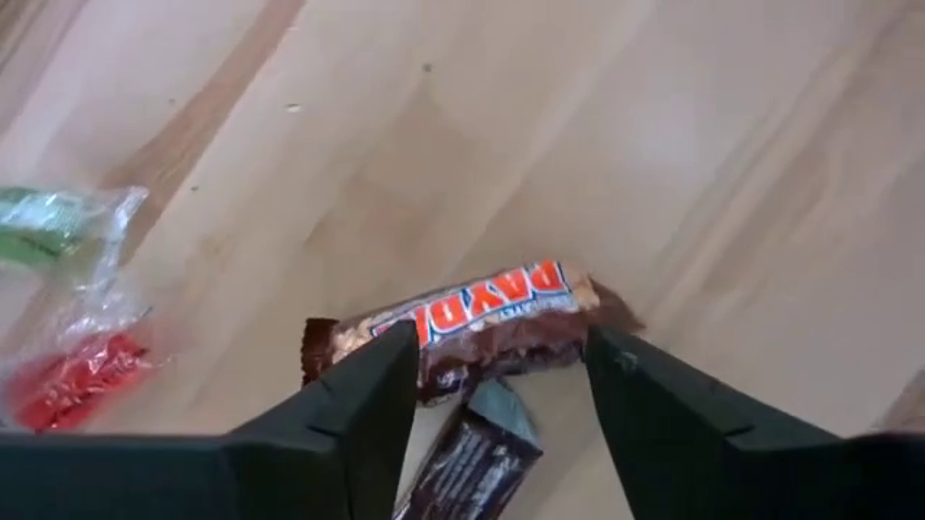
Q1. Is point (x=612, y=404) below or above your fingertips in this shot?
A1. Below

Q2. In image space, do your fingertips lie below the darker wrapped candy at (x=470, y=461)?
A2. No

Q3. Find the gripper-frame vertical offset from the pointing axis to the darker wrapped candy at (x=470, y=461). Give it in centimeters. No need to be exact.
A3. Down by 5cm

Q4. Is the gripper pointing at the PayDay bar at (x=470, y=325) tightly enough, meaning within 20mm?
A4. Yes

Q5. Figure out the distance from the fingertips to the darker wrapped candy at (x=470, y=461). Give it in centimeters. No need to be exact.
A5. 6cm

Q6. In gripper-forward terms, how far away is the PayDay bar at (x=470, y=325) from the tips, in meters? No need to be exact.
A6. 0.02m

